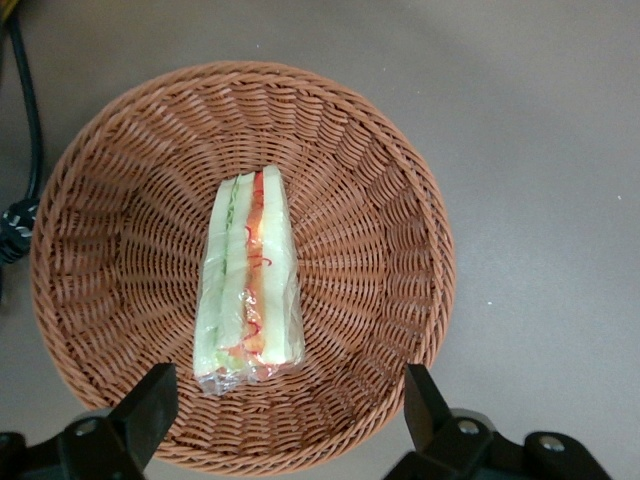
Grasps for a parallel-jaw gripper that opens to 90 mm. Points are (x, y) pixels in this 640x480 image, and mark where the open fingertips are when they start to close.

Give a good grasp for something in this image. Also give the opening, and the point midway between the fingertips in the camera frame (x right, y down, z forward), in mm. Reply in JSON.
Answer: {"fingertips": [[175, 331], [317, 311]], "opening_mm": 83, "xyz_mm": [-44, 44, 223]}

